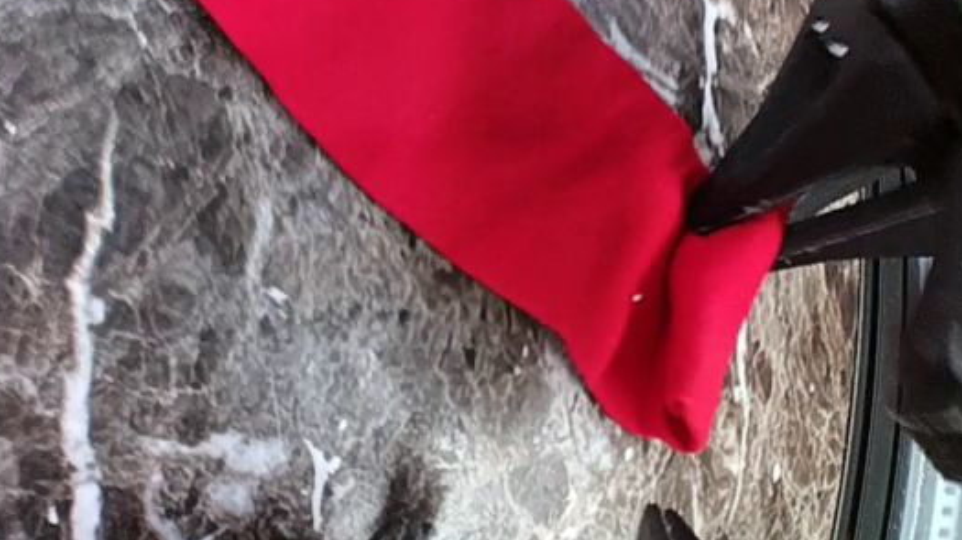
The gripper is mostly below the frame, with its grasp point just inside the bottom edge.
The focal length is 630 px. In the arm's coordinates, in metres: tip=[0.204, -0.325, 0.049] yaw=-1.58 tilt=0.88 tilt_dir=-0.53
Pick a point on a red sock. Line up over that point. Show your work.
Red sock: pixel (437, 68)
Where the gripper would land: (438, 506)
Gap right in the image ≈ -0.006 m
Gap up in the image ≈ 0.096 m
Image right, in the arm's axes = (cos(yaw), sin(yaw)) = (cos(-1.58), sin(-1.58)) = (-0.009, -1.000)
Image up, in the arm's axes = (-sin(yaw), cos(yaw)) = (1.000, -0.009)
Move = gap right × image right + gap up × image up = -0.006 × (-0.009, -1.000) + 0.096 × (1.000, -0.009) = (0.096, 0.005) m
Target = tip + move = (0.204, -0.325) + (0.096, 0.005) = (0.300, -0.320) m
Length of the move = √(0.096² + 0.005²) = 0.096 m
Lined up to begin with (within 0.02 m)? 0.096 ≥ 0.02, so no
